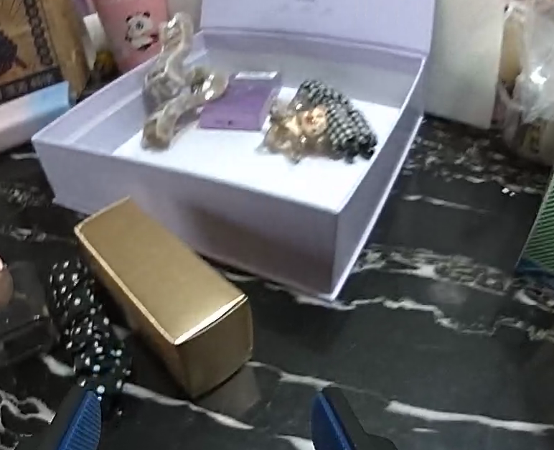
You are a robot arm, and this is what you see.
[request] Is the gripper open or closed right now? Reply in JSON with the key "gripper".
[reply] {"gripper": "open"}
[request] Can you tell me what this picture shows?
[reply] A cluttered black marble-patterned surface holds a gold box, a dark polka-dot fabric item and an open pale box with a few small items inside, with two gripper tips at the bottom edge.
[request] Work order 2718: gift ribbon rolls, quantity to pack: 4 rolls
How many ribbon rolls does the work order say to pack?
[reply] 4 rolls
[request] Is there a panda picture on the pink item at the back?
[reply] Yes, there is.
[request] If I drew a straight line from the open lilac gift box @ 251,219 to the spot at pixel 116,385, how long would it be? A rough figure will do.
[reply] It comes to 0.10 meters.
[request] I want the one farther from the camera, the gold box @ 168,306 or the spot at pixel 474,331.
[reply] The spot at pixel 474,331.
